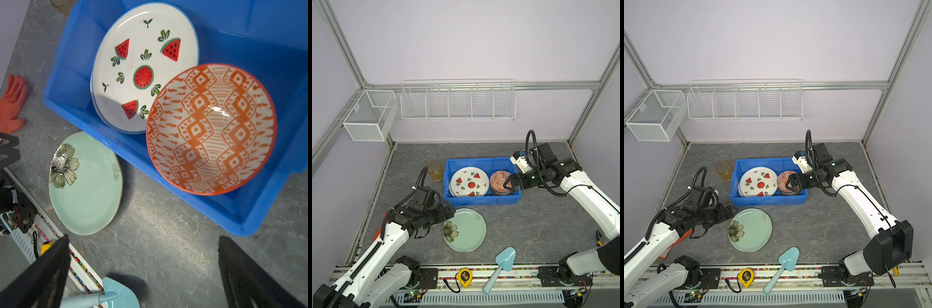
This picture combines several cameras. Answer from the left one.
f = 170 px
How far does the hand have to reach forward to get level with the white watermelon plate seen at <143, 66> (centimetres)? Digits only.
26.7

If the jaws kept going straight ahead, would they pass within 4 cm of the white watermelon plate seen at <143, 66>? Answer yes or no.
no

